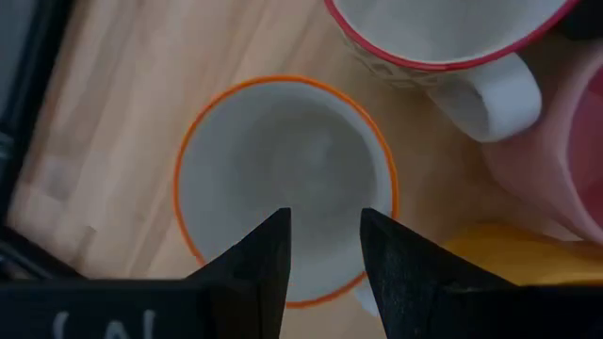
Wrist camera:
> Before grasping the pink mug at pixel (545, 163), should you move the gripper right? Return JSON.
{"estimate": true}
